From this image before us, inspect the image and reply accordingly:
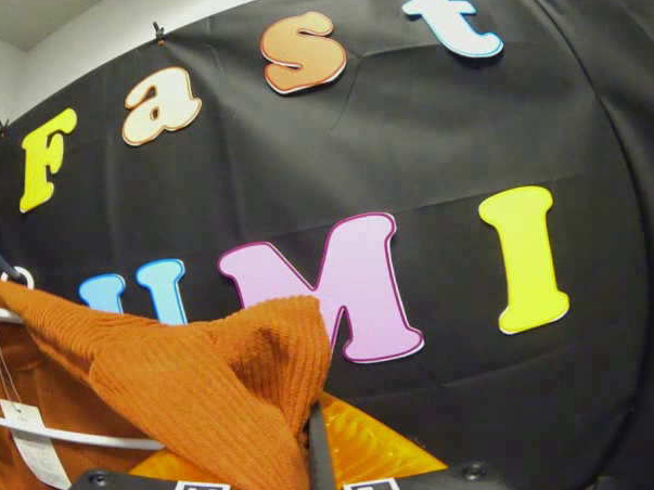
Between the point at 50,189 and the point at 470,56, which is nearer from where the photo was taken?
the point at 470,56

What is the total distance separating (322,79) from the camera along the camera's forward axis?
69.4 centimetres

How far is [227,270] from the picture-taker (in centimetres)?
65.6

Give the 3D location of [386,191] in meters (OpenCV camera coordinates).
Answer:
(0.112, -0.111, 0.629)

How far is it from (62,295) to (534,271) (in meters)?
1.080

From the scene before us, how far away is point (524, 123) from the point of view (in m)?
0.611

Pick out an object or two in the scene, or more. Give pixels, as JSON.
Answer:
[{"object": "sweater", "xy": [215, 386]}]

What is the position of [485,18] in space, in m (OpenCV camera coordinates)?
(0.451, -0.662, 0.660)

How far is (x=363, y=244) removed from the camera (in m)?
0.617

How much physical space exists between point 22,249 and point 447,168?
1.147 metres

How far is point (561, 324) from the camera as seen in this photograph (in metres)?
0.535

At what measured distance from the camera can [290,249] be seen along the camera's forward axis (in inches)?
25.28

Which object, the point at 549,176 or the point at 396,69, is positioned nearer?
the point at 549,176

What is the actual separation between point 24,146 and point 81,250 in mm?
552

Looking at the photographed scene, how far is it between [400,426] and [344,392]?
13.8cm

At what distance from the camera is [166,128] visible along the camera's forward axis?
2.378 feet

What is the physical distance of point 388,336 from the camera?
0.591 m
